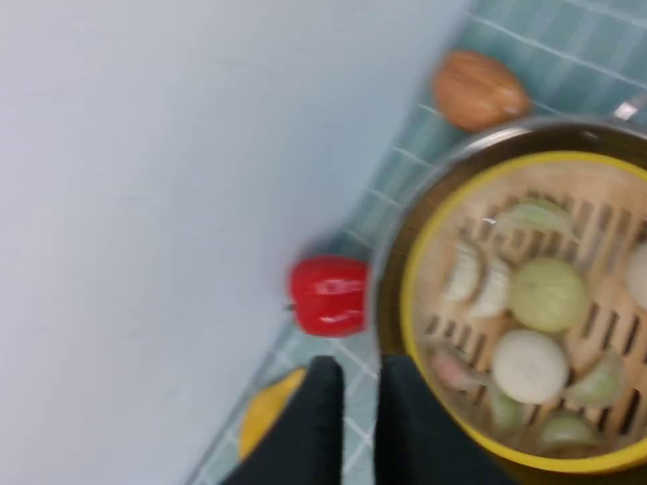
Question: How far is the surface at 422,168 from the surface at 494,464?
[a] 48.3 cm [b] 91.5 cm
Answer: [a]

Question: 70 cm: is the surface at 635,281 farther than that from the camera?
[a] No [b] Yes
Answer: [a]

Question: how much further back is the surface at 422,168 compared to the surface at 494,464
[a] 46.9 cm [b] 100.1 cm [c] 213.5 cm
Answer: [a]

